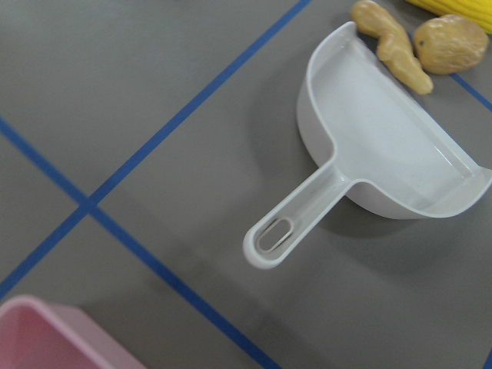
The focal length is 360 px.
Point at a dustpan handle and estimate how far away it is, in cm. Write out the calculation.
Pixel: (301, 209)
Endpoints: (281, 201), (310, 230)
Span in the image = sqrt((310 - 281)**2 + (230 - 201)**2) = 41 px
Actual span ~ 3.3 cm
Distance = focal length * actual span / span in the image = 360 * 3.3 / 41 = 29.0 cm
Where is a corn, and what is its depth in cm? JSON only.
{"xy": [477, 11], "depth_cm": 44.3}
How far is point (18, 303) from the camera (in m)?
0.229
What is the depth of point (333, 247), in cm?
35.7
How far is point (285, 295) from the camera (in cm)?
33.6
